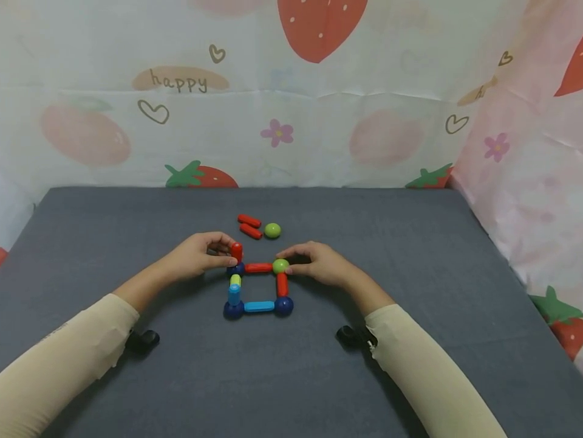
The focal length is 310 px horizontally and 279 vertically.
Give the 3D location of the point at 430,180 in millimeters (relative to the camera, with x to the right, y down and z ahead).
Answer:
(363, -110, 810)

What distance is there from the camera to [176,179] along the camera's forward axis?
734 millimetres

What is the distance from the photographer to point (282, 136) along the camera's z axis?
2.193ft

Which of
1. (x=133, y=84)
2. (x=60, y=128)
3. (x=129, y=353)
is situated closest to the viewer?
(x=129, y=353)

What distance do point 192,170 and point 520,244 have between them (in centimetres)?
73.7

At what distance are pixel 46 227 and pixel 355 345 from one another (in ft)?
2.135

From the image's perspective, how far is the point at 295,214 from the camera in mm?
739

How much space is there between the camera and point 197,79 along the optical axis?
53.6 cm

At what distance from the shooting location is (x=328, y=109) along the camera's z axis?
2.046 feet

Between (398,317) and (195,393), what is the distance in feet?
1.068

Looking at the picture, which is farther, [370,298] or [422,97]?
[422,97]

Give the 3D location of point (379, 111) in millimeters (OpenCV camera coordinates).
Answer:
(178, -241, 626)

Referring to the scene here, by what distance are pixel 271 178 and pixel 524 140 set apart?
551 mm

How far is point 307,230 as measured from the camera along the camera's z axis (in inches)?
27.66

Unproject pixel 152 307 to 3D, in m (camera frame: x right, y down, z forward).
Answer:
(-0.238, 0.169, 0.540)

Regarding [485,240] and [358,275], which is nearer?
[358,275]

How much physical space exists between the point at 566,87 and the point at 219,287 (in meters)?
0.724

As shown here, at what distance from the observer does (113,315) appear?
1.368 feet

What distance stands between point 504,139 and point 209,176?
26.76 inches

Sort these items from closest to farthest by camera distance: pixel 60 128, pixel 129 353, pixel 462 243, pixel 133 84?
pixel 129 353 < pixel 133 84 < pixel 60 128 < pixel 462 243

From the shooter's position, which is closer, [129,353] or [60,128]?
[129,353]

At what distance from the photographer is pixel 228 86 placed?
0.564 m

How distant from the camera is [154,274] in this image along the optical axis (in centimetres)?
47.2
